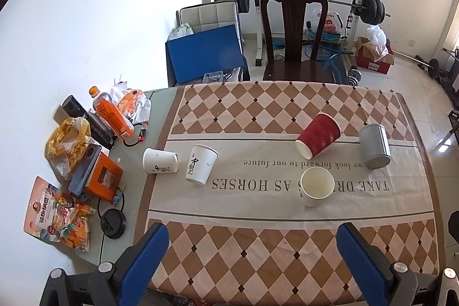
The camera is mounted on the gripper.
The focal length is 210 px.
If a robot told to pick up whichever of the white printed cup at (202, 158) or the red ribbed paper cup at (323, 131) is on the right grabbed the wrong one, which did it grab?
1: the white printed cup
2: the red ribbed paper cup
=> 1
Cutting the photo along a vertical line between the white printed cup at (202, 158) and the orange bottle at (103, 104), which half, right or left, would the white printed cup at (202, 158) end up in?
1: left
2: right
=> 2
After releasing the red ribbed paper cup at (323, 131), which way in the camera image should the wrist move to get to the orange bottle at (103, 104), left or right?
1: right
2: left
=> 2
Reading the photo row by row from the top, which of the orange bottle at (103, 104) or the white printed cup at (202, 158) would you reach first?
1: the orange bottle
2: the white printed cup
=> 1
